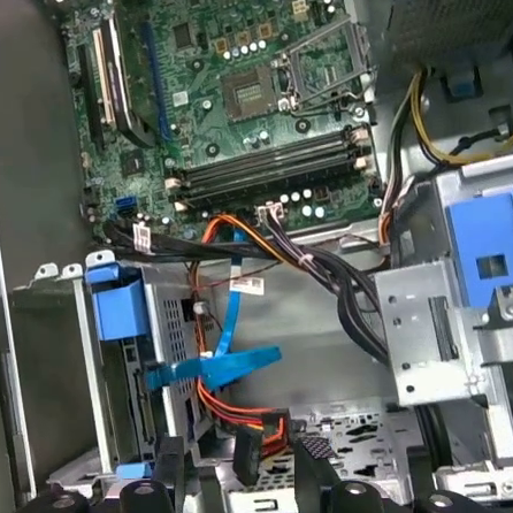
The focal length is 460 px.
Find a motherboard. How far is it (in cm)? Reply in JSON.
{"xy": [219, 106], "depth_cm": 38.0}
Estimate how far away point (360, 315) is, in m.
0.26
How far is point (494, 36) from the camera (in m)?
0.30
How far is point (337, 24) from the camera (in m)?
0.34
